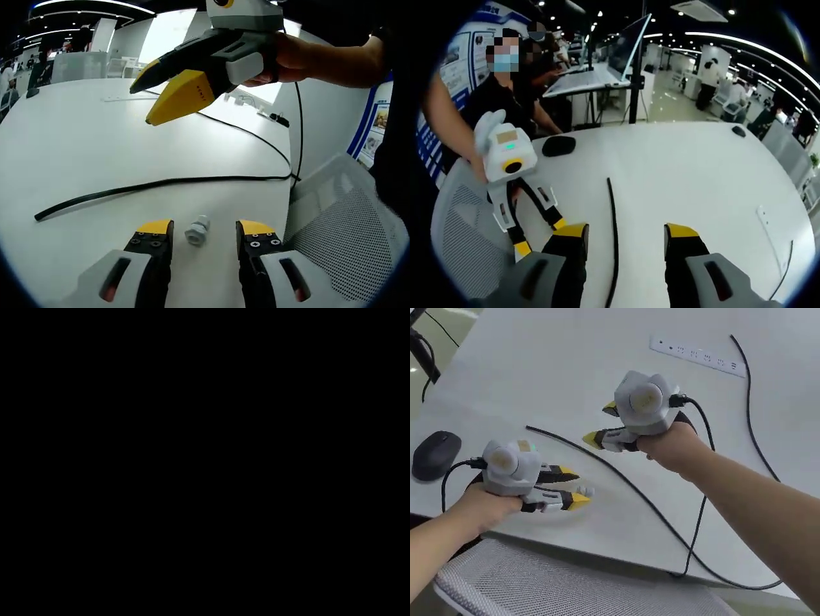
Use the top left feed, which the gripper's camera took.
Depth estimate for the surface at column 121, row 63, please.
The depth is 95.1 in.
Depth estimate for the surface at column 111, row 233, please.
The depth is 4.1 in.
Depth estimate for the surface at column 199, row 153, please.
The depth is 11.5 in.
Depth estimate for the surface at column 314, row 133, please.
The depth is 73.6 in.
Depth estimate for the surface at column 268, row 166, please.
The depth is 14.3 in.
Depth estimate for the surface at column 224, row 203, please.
The depth is 7.8 in.
